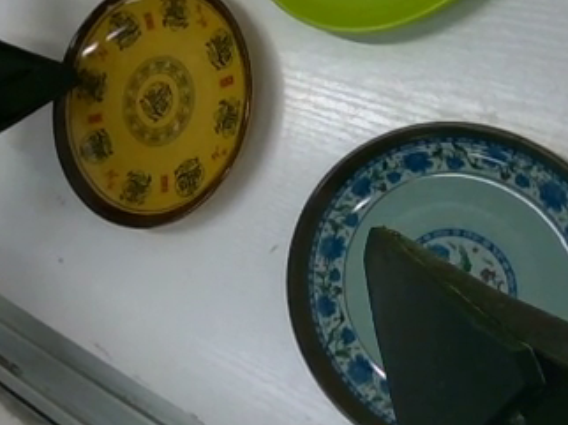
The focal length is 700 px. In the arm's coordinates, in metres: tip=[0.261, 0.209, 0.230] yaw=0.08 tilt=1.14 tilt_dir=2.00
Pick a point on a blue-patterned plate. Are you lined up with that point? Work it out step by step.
Blue-patterned plate: pixel (477, 193)
Spot straight below the gripper: (458, 251)
Offset right in the image ≈ 0.011 m
Offset up in the image ≈ 0.026 m
Image right, in the arm's axes = (cos(yaw), sin(yaw)) = (cos(0.08), sin(0.08)) = (0.997, 0.080)
Image up, in the arm's axes = (-sin(yaw), cos(yaw)) = (-0.080, 0.997)
Move = offset right × image right + offset up × image up = 0.011 × (0.997, 0.080) + 0.026 × (-0.080, 0.997) = (0.009, 0.027) m
Target = tip + move = (0.261, 0.209) + (0.009, 0.027) = (0.270, 0.236) m
Length of the move = √(0.009² + 0.027²) = 0.028 m
Lined up (within 0.02 m)? 0.028 ≥ 0.02, so no
